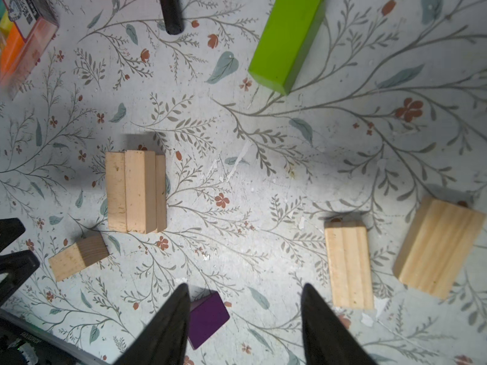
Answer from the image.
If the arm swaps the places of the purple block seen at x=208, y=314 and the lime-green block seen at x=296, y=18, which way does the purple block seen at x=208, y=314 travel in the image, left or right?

right

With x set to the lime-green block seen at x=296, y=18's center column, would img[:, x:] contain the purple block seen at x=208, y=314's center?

no

